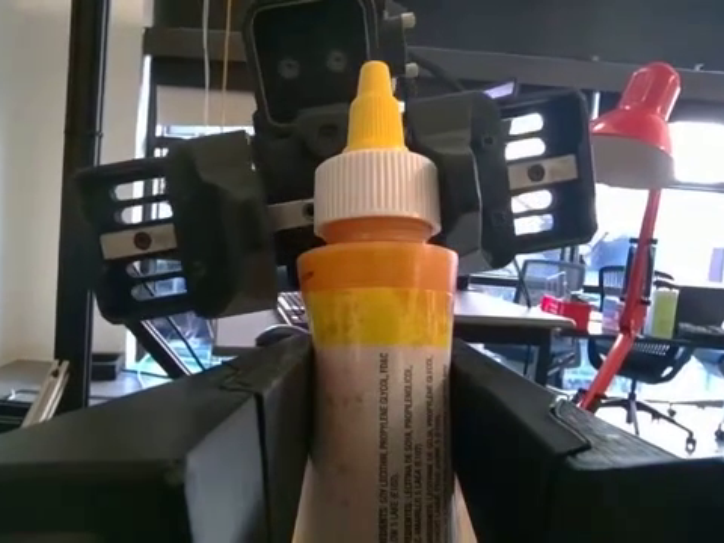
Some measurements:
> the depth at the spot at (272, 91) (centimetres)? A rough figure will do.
Approximately 19 cm.
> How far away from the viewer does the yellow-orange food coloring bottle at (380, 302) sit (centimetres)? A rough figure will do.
I'd estimate 9 cm.
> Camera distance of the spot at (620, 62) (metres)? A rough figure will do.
I'd say 3.58 m.
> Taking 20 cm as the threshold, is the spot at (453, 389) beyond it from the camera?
nope
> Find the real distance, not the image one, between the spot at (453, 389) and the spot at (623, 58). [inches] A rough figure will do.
The distance is about 167 in.
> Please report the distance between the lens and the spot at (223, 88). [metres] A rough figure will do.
Maybe 3.31 m.
